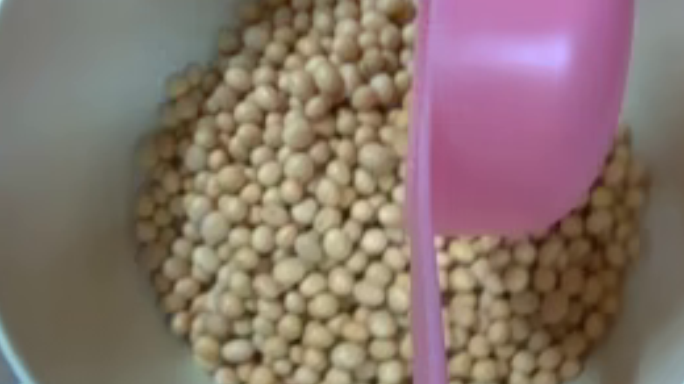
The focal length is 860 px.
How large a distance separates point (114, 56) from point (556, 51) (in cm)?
14.1

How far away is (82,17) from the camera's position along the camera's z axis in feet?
0.70

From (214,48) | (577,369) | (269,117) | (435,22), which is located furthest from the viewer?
(214,48)

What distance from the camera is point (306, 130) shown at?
0.22m

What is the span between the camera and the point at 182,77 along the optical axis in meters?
0.24

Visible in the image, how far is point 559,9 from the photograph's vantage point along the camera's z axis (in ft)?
0.37

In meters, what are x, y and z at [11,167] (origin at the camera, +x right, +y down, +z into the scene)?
(-0.072, -0.005, 0.201)

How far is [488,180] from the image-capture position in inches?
4.91

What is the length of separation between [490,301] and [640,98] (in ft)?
0.21

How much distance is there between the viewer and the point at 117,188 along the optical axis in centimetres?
23.1

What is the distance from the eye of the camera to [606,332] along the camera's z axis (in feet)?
0.67

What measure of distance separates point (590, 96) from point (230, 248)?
0.412 ft

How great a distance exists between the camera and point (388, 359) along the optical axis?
206 millimetres

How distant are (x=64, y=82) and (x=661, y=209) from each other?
0.15 meters

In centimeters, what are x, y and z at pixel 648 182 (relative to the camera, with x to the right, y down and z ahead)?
(8.0, -0.3, 21.4)

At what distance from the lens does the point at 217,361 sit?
220mm

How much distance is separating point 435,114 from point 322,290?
0.336 ft

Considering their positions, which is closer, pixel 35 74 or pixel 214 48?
pixel 35 74

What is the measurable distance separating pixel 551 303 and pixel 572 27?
0.358 feet

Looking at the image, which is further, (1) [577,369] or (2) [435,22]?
(1) [577,369]

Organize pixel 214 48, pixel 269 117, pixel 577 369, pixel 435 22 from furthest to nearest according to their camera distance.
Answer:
pixel 214 48 → pixel 269 117 → pixel 577 369 → pixel 435 22

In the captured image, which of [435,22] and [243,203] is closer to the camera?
[435,22]

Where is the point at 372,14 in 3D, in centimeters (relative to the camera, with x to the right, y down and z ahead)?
(0.9, -4.6, 23.0)
